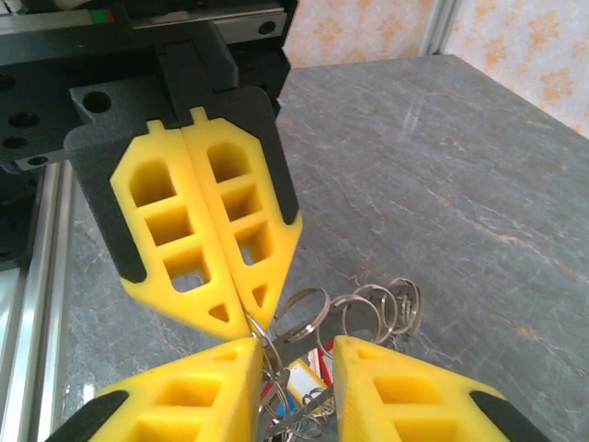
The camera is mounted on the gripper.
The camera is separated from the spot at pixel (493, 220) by 16 in.
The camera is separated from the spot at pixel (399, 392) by 3 in.
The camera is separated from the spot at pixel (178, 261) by 4 in.
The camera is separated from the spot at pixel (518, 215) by 16 in.
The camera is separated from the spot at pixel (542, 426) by 10 in.
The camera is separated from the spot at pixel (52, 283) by 12 in.
